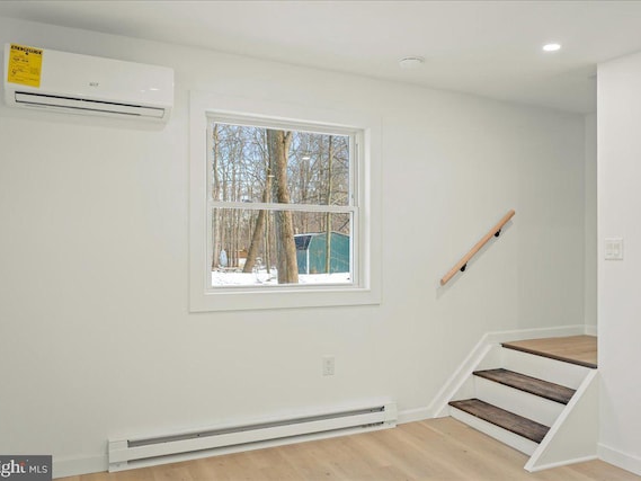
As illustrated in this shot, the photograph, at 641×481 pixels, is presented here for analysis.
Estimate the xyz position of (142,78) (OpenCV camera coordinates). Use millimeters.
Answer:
(-920, -840, 2783)

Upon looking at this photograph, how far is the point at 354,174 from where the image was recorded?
12.0 feet

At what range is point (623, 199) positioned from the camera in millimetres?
3025

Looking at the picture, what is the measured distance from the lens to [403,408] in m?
3.66

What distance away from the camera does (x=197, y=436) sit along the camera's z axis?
3.05 m

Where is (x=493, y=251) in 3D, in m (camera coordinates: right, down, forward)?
(1.32, 0.09, 4.01)

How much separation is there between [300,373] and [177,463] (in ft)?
2.84

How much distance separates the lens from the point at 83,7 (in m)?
2.57

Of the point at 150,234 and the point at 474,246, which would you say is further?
the point at 474,246

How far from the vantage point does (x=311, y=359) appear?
3.38 meters

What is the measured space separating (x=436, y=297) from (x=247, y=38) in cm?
214

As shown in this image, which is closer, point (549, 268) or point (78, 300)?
point (78, 300)

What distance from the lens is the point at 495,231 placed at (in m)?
3.97

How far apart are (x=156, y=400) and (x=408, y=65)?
2471mm

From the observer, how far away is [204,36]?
9.56 ft

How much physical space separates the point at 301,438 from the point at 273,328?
0.70m

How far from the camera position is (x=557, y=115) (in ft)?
14.2

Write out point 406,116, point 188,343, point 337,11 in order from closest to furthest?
point 337,11 < point 188,343 < point 406,116

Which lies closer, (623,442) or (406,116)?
(623,442)

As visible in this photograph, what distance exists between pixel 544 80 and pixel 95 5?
276 cm

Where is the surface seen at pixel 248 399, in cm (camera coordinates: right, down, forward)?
(-43, 95, 321)

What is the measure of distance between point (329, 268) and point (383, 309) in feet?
1.51

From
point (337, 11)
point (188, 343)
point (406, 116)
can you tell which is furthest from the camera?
point (406, 116)
